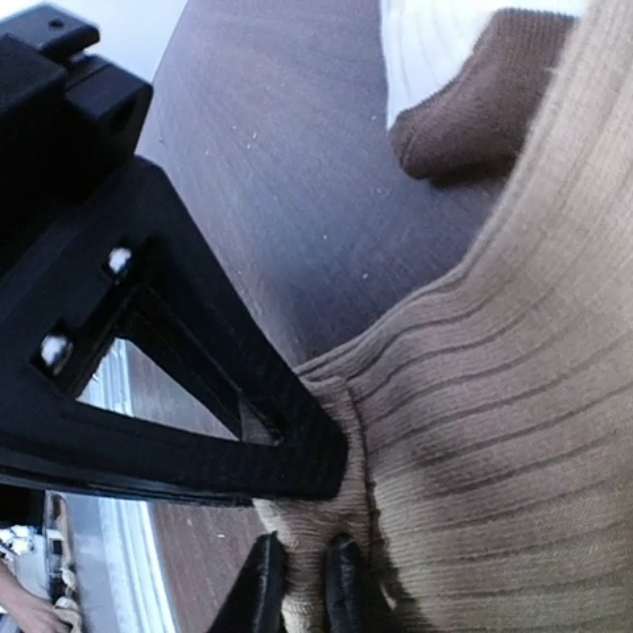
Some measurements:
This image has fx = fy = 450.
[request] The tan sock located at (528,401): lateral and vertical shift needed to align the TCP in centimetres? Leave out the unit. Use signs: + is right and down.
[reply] [3.5, -4.9]
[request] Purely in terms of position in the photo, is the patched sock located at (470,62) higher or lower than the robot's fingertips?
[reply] Higher
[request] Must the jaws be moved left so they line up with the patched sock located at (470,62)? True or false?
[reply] False
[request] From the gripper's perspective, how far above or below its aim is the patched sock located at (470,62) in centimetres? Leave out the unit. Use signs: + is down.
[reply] -10.2
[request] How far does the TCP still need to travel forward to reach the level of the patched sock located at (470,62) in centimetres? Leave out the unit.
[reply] 2.4
